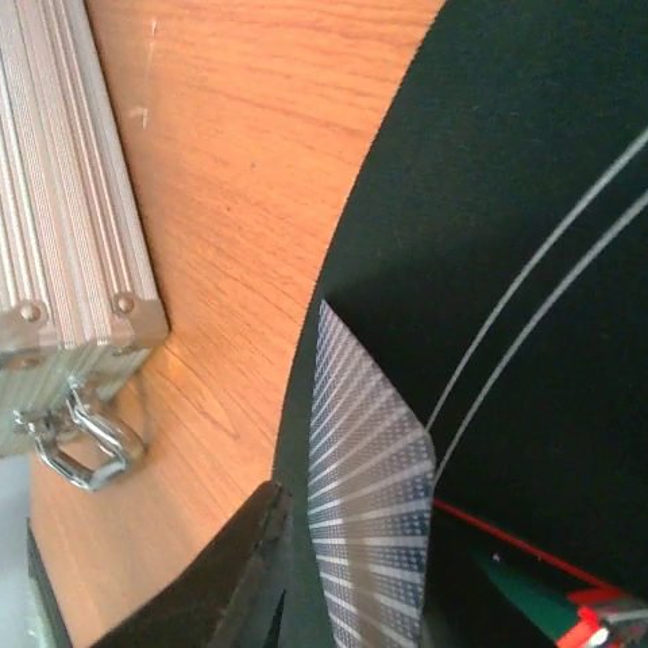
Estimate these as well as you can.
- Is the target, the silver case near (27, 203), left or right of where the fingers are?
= left
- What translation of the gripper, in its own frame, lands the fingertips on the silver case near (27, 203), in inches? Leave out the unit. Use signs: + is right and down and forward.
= [-4.7, -1.1, 4.9]
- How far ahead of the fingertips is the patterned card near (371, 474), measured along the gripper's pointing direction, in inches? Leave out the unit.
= 0.2
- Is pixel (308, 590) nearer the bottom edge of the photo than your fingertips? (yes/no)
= yes
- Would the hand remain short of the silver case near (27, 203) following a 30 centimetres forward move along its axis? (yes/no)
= no
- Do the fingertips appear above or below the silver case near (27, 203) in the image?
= below
